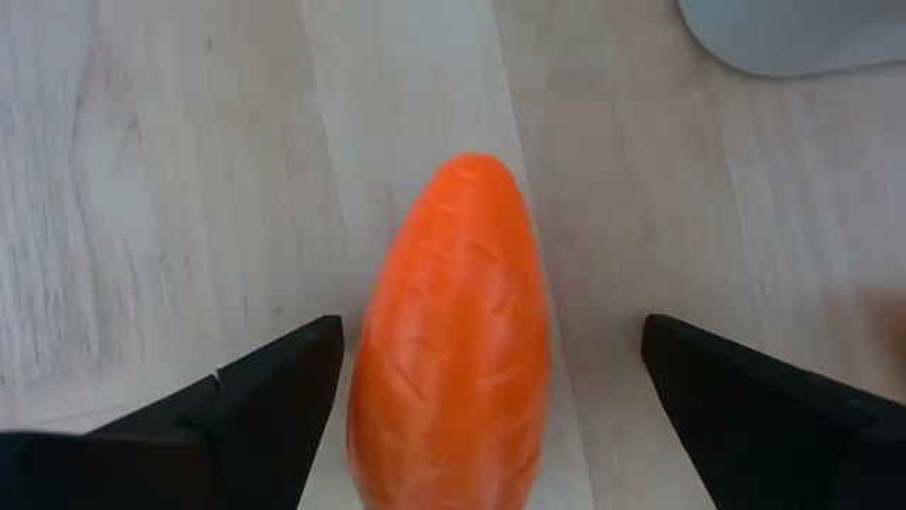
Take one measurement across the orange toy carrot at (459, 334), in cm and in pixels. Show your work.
Real span ~ 3.5 cm
Edge pixels: (365, 328), (545, 340)
Apparent span = sqrt((545 - 365)**2 + (340 - 328)**2) = 180 px
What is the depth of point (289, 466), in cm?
8.0
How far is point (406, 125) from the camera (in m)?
0.11
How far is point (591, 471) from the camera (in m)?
0.11
